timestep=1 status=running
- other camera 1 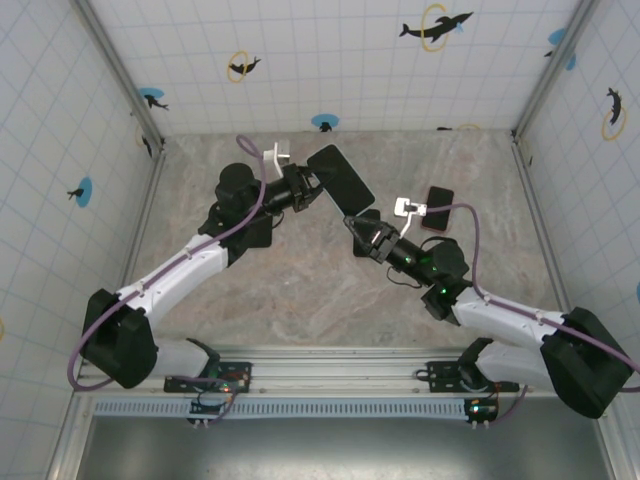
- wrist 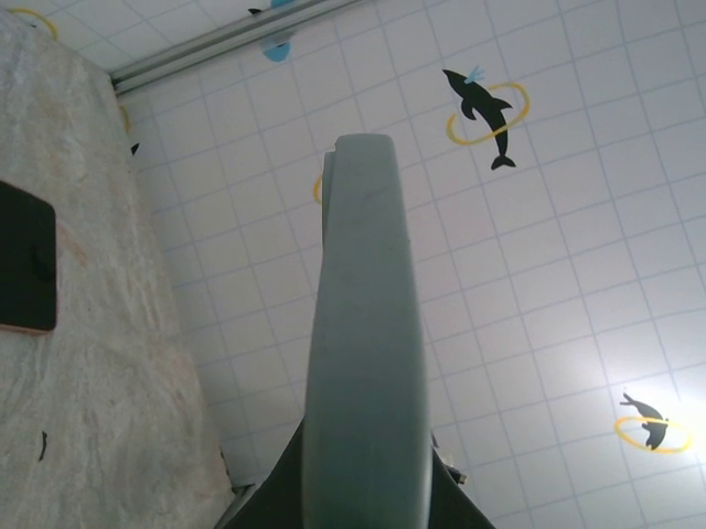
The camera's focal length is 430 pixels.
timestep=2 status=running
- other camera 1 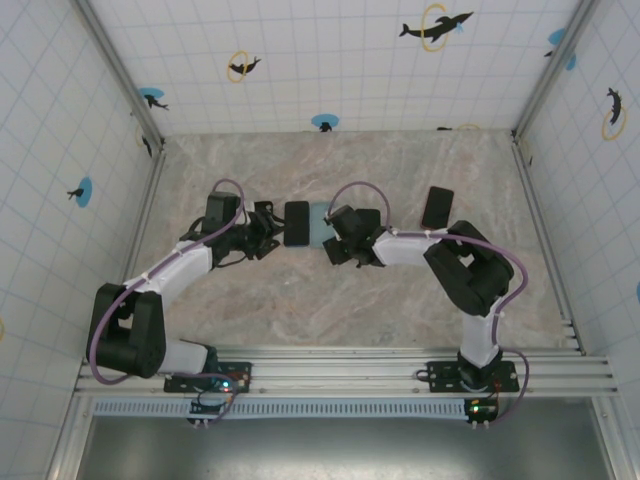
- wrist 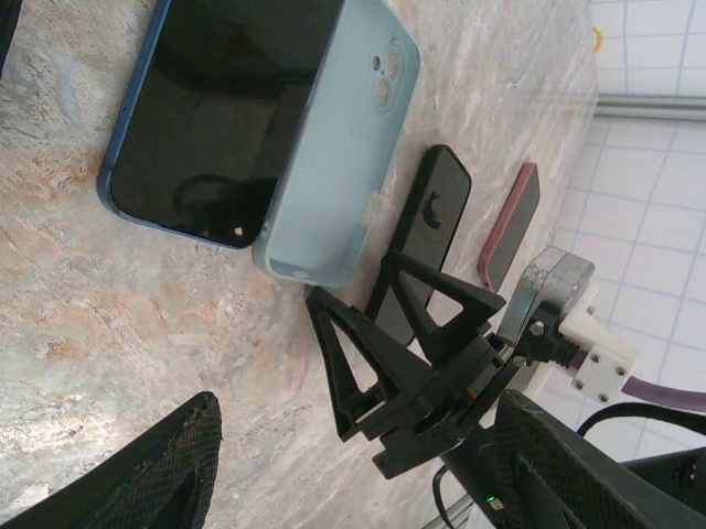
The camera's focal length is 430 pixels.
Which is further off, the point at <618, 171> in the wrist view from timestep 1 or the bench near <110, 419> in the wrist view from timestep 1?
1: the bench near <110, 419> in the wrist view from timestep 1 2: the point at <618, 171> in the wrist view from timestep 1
2
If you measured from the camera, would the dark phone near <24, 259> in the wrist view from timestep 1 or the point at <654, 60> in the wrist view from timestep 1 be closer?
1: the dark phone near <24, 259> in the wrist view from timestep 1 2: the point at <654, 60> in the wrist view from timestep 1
1
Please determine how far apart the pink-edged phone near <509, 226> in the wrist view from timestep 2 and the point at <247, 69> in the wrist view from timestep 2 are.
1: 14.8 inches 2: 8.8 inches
1
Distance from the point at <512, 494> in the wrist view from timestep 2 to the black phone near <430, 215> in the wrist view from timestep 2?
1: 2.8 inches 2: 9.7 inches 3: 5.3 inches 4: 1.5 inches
2
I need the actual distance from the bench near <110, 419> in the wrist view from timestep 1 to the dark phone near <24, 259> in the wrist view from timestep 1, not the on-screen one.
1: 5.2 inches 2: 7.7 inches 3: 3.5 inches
2
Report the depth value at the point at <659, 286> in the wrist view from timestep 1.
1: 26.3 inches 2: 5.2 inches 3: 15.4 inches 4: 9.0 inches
1
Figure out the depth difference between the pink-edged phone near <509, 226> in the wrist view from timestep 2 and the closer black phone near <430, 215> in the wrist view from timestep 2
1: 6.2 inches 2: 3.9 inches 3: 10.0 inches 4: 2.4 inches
1
